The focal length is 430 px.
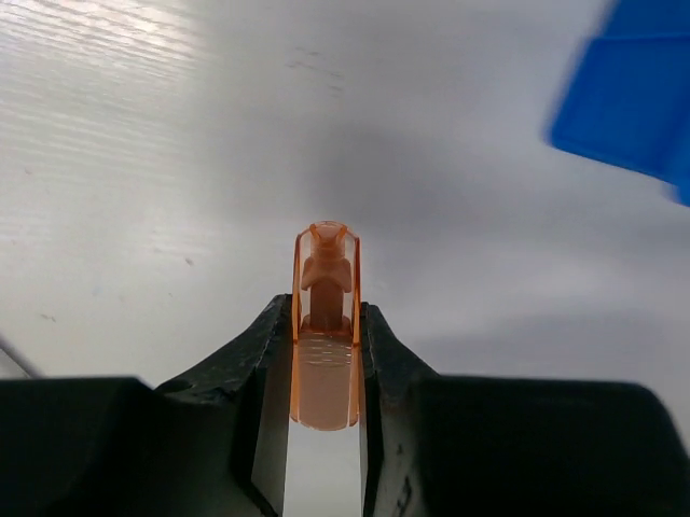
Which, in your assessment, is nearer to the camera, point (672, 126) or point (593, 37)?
point (672, 126)

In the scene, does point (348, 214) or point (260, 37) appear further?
point (348, 214)

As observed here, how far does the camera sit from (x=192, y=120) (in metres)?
0.188

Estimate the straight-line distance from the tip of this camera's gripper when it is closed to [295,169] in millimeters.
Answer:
89

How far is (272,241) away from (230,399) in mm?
167

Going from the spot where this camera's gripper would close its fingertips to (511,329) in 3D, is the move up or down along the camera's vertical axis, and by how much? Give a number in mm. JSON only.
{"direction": "down", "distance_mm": 31}

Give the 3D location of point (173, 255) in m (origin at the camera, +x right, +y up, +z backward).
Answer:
(-0.088, 0.003, -0.215)

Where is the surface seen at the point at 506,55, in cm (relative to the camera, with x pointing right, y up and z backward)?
(8.0, 10.3, -20.8)

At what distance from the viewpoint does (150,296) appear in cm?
22.2

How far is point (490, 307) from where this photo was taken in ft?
0.935

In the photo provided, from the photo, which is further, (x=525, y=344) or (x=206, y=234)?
(x=525, y=344)

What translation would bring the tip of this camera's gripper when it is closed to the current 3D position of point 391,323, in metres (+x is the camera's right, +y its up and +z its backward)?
(0.036, -0.022, -0.122)

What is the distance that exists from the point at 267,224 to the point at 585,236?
0.676ft

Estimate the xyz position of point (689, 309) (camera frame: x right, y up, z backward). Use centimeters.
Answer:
(28.0, -3.8, -34.0)

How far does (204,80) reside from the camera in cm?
18.2

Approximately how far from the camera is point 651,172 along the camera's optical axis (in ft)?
0.569

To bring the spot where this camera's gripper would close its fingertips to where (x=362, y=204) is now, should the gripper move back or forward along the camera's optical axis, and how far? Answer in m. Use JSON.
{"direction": "forward", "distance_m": 0.078}

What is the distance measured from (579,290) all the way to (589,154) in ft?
0.402

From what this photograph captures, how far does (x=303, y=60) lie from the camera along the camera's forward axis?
0.614ft

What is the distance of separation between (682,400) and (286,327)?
46.3 cm

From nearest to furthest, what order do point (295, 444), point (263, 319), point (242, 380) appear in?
point (242, 380), point (263, 319), point (295, 444)

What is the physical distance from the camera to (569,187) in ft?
0.835

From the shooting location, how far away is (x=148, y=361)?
0.241 m

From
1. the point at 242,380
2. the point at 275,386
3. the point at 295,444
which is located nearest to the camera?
the point at 242,380

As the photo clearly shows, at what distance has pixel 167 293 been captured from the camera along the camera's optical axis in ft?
0.735

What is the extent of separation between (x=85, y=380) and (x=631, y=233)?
0.332m

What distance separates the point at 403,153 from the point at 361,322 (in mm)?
127
